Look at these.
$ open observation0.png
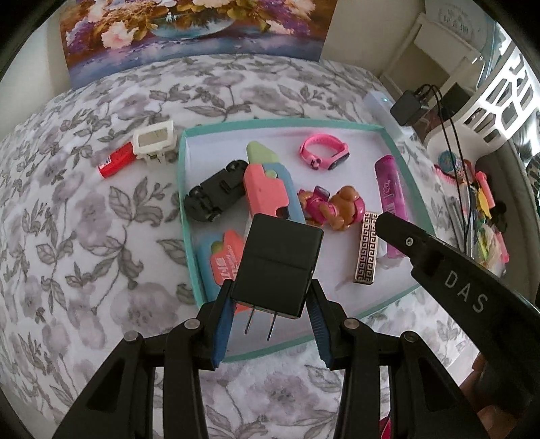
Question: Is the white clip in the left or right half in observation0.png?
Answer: left

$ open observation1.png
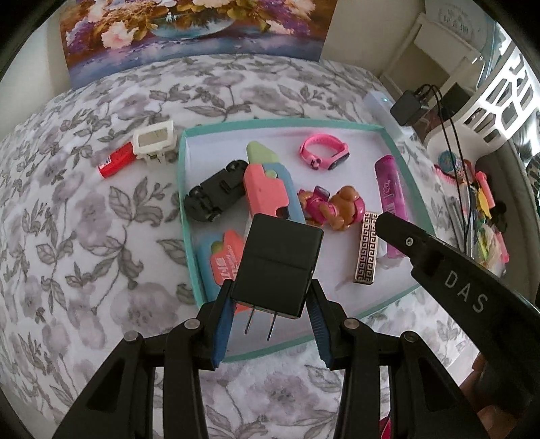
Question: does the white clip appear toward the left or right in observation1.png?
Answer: left

